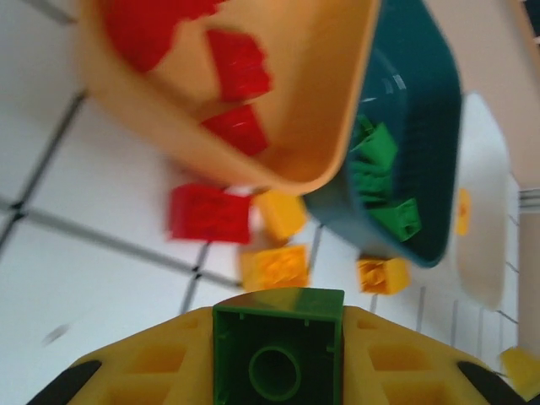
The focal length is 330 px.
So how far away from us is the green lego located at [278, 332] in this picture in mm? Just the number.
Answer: 75
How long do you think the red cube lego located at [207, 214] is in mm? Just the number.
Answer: 48
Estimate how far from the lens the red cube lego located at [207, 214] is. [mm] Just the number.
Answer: 194
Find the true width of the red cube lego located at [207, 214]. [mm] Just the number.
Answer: 31
